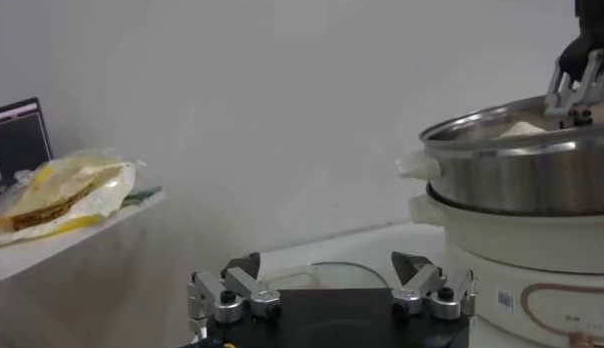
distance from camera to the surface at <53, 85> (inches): 29
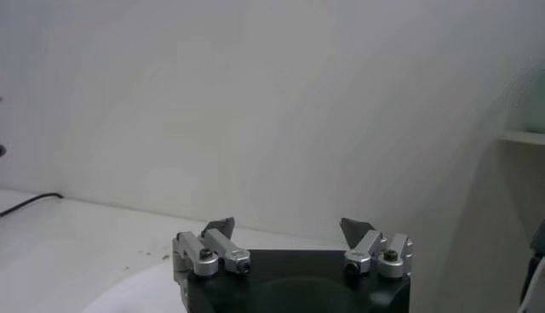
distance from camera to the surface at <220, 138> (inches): 22
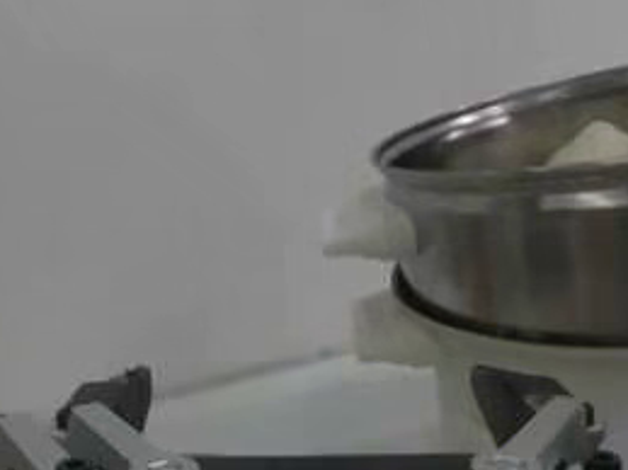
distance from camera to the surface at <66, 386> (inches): 29
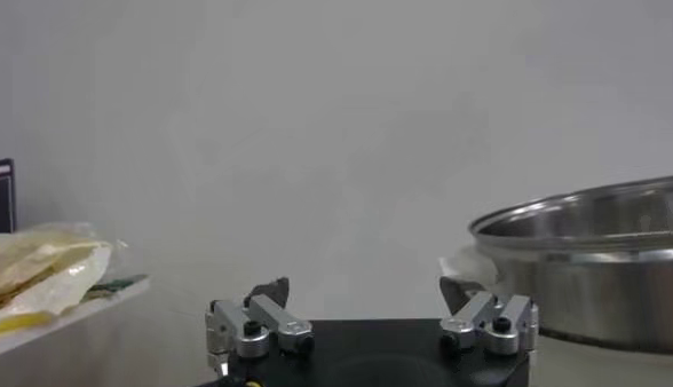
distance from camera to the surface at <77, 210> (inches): 28
